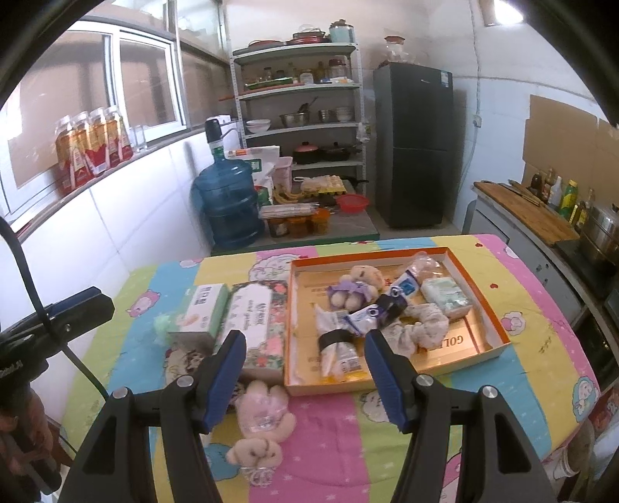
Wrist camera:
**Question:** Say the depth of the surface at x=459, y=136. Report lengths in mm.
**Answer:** That's 1544 mm.

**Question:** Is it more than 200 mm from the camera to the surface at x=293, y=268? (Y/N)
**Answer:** Y

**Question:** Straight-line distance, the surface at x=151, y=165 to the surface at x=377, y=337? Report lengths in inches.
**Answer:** That's roughly 33.2 in.

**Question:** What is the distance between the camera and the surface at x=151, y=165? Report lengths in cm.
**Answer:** 61.3 cm.

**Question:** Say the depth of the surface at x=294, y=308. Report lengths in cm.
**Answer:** Close to 36.0 cm.

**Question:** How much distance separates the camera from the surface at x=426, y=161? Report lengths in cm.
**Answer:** The surface at x=426, y=161 sits about 165.5 cm away.

